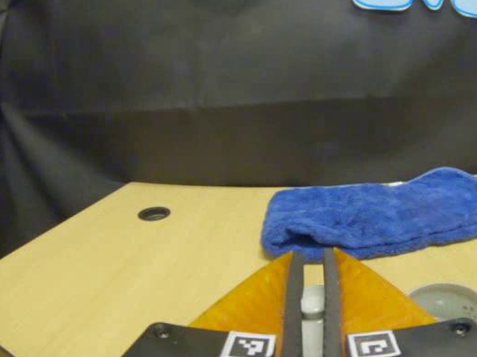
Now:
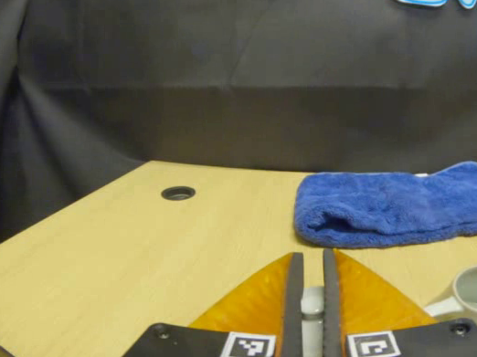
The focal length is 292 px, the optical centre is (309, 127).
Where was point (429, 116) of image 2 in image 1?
[401, 123]
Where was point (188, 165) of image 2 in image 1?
[165, 185]
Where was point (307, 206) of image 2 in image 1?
[272, 224]
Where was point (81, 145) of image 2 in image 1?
[63, 169]
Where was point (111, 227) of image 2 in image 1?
[92, 250]
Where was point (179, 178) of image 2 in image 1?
[156, 199]
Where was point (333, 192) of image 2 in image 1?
[300, 207]
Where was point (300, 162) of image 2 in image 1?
[274, 177]
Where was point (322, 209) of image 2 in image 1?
[284, 226]
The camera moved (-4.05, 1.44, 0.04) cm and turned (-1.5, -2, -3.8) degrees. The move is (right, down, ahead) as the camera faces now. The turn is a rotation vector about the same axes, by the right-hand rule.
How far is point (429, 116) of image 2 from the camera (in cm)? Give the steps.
In image 1: (401, 123)
Lens distortion: too large to triangulate
Depth by eye ≈ 55.9 cm
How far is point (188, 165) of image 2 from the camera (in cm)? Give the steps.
In image 1: (165, 185)
Lens distortion: too large to triangulate
Depth by eye ≈ 59.1 cm
